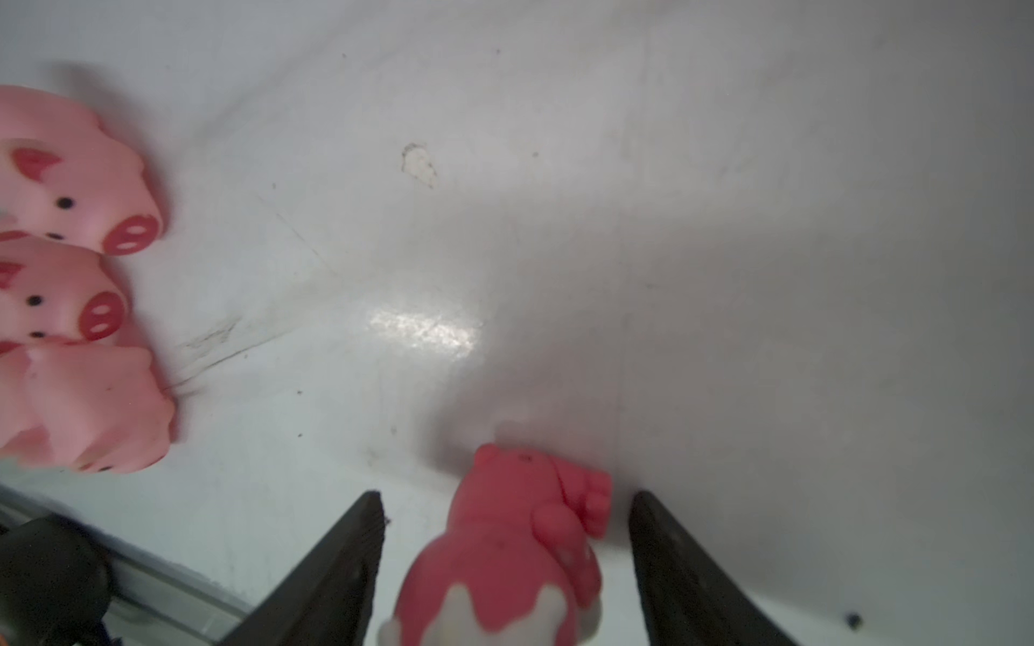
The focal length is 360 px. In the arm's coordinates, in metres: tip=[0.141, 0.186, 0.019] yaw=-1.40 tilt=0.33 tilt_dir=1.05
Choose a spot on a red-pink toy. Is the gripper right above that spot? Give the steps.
Red-pink toy: pixel (77, 198)
Where the gripper would land: (517, 485)
Gap right in the picture ~ -0.115 m
Gap up in the picture ~ 0.076 m
Picture right, in the arm's axes = (cos(yaw), sin(yaw)) = (cos(-1.40), sin(-1.40)) = (0.170, -0.985)
Picture up, in the arm's axes = (-sin(yaw), cos(yaw)) = (0.985, 0.170)
Move = gap right * picture right + gap up * picture up = -0.115 * (0.170, -0.985) + 0.076 * (0.985, 0.170) = (0.055, 0.126) m
Goal = tip + move = (0.141, 0.186) + (0.055, 0.126) = (0.196, 0.312) m
Length of the move = sqrt(0.055**2 + 0.126**2) = 0.137 m
Lined up (within 0.02 m)? 0.137 >= 0.02, so no
